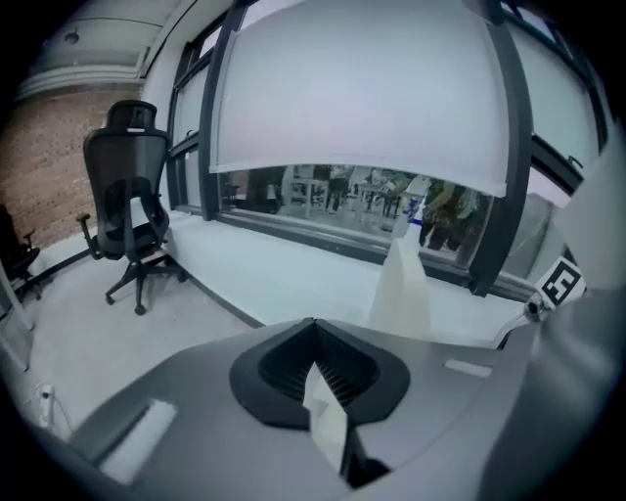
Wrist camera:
I'm wondering how far the surface at (380, 208) is from the surface at (366, 249).
Answer:
About 217mm
depth from camera for the surface at (366, 249)
Answer:
About 606mm
Find the real distance, not the image one, between the surface at (238, 237) and the surface at (304, 203).
Answer:
About 411mm
Is the surface at (238, 237) or is the surface at (380, 208) the farther one from the camera?
Answer:
The surface at (238, 237)
